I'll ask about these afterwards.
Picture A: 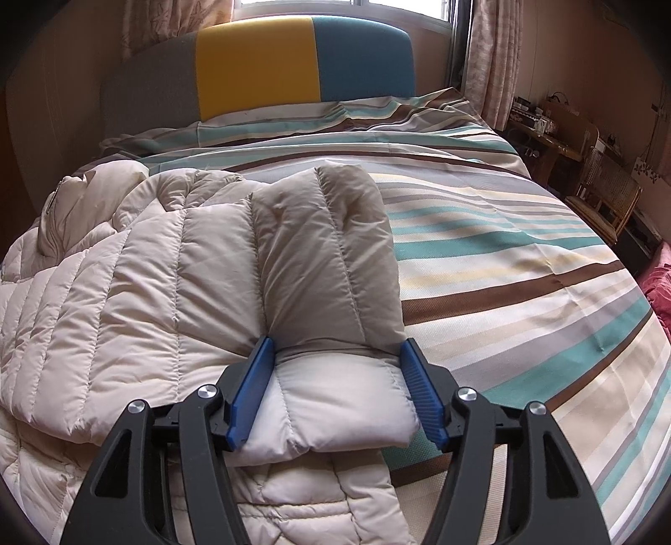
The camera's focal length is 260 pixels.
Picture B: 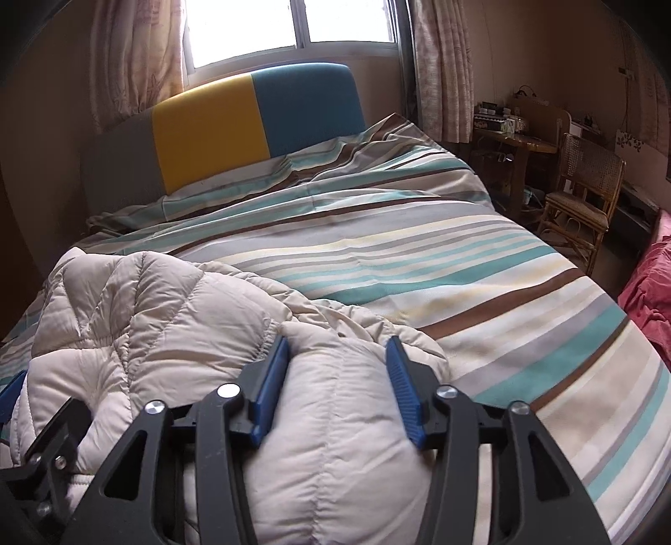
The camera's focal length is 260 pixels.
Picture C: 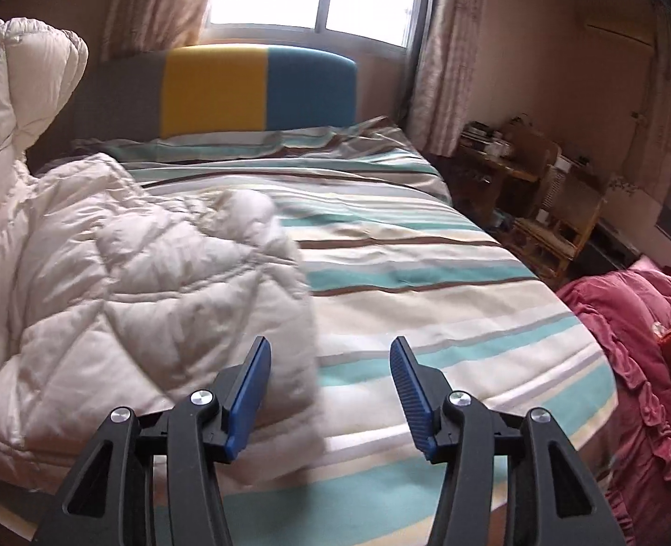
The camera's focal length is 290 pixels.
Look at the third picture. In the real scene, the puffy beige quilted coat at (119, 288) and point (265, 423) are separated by eleven centimetres, point to point.
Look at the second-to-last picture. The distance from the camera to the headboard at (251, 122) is sixty-nine centimetres.
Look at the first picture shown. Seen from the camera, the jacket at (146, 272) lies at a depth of eleven centimetres.
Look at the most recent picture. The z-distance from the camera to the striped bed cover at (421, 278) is twenty-nine centimetres.
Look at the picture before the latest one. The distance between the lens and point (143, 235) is fifty-six centimetres.
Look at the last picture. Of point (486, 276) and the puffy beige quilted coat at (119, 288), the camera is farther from point (486, 276).
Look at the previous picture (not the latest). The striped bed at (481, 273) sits twenty-two centimetres from the camera.
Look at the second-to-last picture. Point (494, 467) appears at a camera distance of five centimetres.
